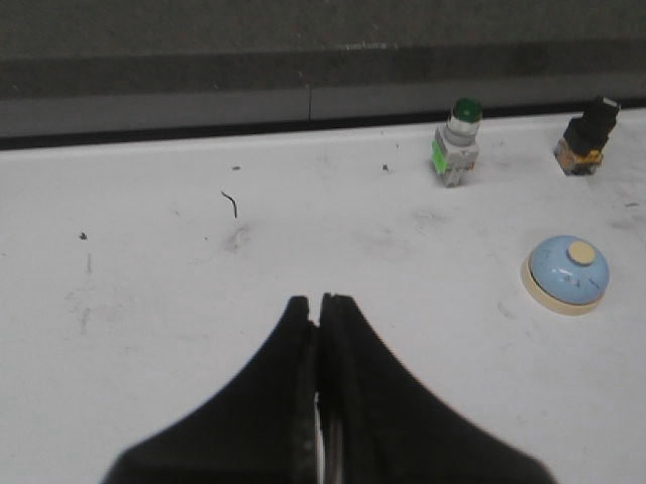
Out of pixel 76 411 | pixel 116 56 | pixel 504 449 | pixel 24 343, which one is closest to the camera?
pixel 504 449

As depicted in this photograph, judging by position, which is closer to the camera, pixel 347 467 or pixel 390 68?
pixel 347 467

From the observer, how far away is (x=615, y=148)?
1.719 feet

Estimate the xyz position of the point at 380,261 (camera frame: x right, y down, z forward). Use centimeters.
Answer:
(4.7, 3.6, 41.7)

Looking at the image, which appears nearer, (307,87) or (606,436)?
(606,436)

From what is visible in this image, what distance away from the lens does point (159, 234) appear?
42.1 centimetres

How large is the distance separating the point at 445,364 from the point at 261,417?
318mm

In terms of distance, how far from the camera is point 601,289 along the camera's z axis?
380mm

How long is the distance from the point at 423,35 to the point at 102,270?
13.73 inches

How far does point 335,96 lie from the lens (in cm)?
49.6

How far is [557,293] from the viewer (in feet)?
1.257

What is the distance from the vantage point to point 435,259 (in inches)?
16.56

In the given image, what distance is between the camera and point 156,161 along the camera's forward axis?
0.476 metres

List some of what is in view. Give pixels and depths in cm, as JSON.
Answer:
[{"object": "white counter", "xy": [203, 304], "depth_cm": 38.2}]

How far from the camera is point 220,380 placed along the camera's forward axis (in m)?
0.345

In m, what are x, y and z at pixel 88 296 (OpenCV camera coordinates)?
(-0.179, 0.059, 0.379)

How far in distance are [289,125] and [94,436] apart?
1.080 ft

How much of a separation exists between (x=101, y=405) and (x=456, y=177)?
0.343 meters
